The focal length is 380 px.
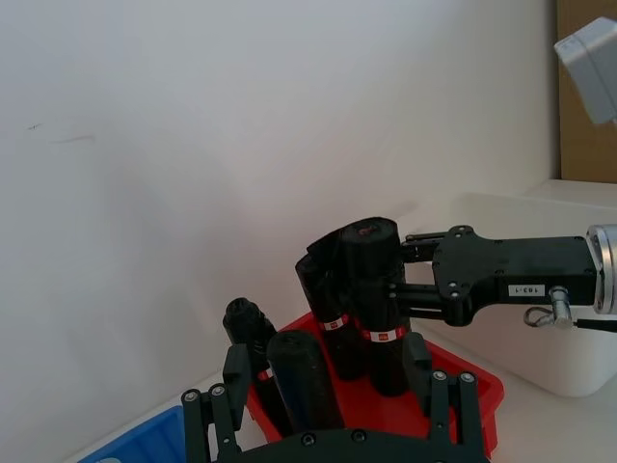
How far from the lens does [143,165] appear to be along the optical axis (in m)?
0.447

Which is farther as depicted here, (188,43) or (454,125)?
(454,125)

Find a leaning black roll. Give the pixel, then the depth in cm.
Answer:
(300, 387), 27.5 cm

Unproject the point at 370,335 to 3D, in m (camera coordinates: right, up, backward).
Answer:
(0.049, -0.089, -0.308)

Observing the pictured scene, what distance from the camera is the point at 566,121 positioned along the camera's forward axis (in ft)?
2.443

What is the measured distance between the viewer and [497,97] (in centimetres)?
71.3

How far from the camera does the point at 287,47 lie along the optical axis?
0.508 metres

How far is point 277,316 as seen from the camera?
567 mm

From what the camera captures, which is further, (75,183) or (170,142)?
(170,142)

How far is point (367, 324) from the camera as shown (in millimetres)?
304

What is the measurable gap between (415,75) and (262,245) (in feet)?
1.209

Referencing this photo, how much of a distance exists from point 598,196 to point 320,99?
54.7cm

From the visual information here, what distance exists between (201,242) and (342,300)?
20.6 cm

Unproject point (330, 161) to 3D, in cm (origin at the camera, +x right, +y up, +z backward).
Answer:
(3.0, 9.6, -56.8)

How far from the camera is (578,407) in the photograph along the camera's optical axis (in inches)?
13.45

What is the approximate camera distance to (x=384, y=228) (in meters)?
0.290

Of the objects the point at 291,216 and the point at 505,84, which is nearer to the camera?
the point at 291,216
